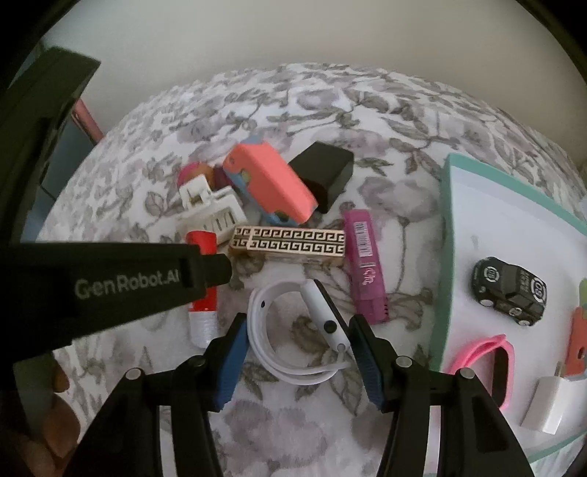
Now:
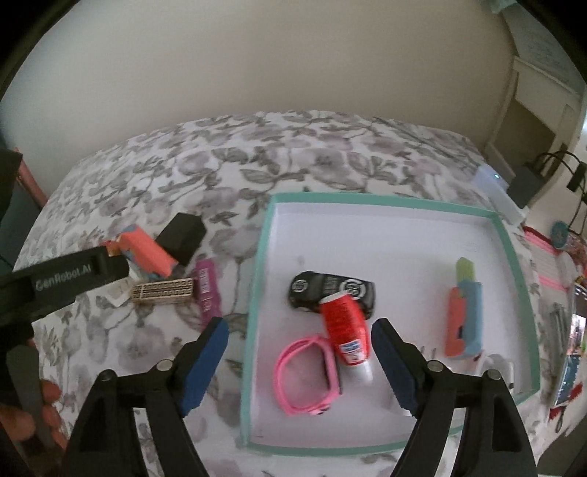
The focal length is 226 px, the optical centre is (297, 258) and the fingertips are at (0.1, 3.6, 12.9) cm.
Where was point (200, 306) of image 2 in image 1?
[351, 275]
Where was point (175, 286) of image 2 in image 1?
[316, 238]
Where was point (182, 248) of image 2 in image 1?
[329, 187]
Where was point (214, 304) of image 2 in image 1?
[377, 275]
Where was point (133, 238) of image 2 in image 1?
[257, 154]
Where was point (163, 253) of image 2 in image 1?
[302, 187]
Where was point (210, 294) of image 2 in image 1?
[372, 260]
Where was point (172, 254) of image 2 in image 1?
[313, 191]
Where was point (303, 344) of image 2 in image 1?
[490, 346]
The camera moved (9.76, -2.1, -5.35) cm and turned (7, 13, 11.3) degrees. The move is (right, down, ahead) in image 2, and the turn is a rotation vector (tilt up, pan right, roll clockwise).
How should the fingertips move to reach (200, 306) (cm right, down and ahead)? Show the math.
Same point in image 1: (351, 275)
Lens distortion: too large to triangulate
Depth: about 19.2 cm
Right of the camera: about -8.9 cm
Down from the camera: about 4.4 cm
From the fingertips = (right, down, depth) - fingertips = (-8.9, 4.4, 19.2) - (0.1, 3.6, 12.9) = (-9.0, 0.8, 6.3) cm
Would closing now pinch that exact spot? no
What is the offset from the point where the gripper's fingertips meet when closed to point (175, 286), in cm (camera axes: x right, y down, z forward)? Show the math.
Same point in image 1: (316, 238)
Lens distortion: too large to triangulate
Depth: about 19.8 cm
Right of the camera: about -11.9 cm
Down from the camera: about 2.7 cm
From the fingertips = (right, down, depth) - fingertips = (-11.9, 2.7, 19.8) - (0.1, 3.6, 12.9) = (-12.0, -0.9, 6.9) cm
Would closing now pinch that exact spot? no
